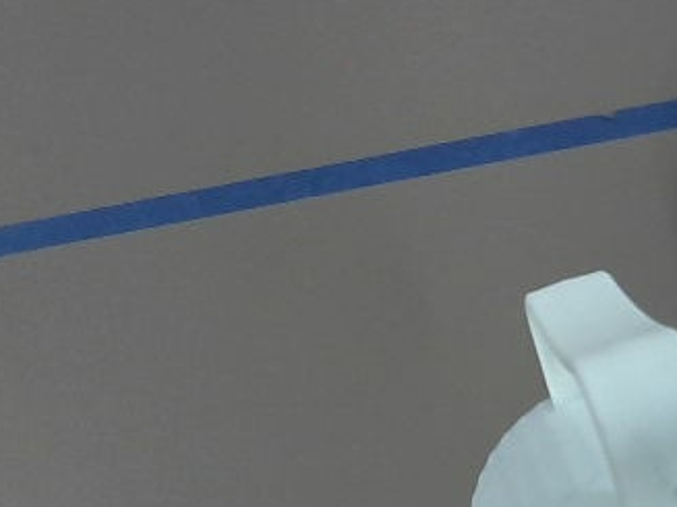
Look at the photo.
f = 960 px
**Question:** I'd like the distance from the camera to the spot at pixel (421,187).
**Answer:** About 33.4 centimetres.

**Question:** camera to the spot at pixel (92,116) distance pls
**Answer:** 34.4 centimetres from the camera.

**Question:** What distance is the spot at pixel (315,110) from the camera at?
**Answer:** About 33.6 centimetres from the camera.

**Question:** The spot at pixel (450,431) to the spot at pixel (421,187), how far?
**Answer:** Straight line: 8.6 centimetres.

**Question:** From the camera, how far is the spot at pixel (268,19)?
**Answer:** 33.6 centimetres or so.

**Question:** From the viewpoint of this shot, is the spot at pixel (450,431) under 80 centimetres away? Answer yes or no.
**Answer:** yes

